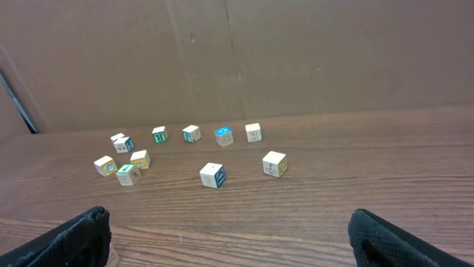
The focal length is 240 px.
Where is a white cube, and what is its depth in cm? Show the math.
Position in the image: (275, 163)
Endpoints: (275, 152), (275, 176)
Apparent size = 176 - 152 = 24 px
Real size ≈ 4.0 cm
Distance from the camera = focal length · real size / apparent size = 240 · 4.0 / 24 = 40.0 cm
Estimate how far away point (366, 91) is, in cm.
55.6
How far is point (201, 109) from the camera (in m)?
0.68
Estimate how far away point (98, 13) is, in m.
0.64
